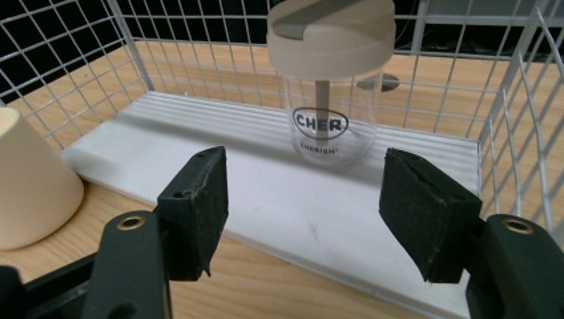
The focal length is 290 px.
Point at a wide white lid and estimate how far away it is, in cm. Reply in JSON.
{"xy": [331, 36], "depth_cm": 16.0}
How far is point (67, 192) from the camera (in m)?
0.251
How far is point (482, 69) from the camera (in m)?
0.356
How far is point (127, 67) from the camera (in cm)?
51.8
